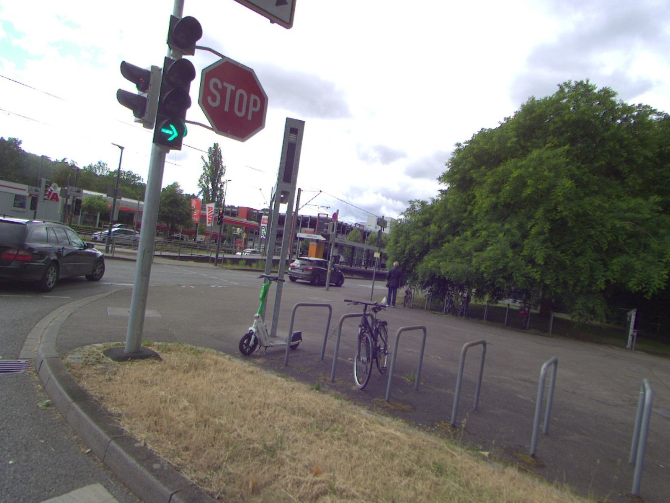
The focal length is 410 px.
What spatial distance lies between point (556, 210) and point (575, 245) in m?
2.98

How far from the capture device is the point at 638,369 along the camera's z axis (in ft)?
33.5

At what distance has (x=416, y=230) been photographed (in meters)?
19.1

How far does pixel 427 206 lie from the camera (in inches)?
842

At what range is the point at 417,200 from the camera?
69.8 feet

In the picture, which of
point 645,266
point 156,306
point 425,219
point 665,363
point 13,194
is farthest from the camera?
point 13,194

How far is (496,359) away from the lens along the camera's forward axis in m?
8.91

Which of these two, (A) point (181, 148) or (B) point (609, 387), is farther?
(B) point (609, 387)

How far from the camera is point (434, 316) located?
52.8 ft

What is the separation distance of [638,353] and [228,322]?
13.8m

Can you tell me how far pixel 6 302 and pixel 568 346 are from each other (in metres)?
14.4

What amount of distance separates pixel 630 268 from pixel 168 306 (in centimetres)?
1528

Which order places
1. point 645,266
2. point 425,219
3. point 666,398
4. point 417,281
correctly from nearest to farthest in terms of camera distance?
point 666,398 < point 645,266 < point 417,281 < point 425,219

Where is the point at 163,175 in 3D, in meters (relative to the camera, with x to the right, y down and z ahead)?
(-1.94, -0.82, 4.74)

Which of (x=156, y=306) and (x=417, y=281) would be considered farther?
(x=417, y=281)

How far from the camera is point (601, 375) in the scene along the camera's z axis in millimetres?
8749

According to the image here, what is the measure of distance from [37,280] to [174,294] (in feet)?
10.6

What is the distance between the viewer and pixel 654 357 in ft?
43.5

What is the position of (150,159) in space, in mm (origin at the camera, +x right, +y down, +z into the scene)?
(-2046, -978, 4635)

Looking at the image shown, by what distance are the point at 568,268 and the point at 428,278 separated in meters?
5.25

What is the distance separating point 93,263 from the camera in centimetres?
1174

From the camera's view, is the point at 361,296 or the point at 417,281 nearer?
the point at 417,281

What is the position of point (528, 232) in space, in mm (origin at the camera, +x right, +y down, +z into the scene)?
(7495, -700, 15927)
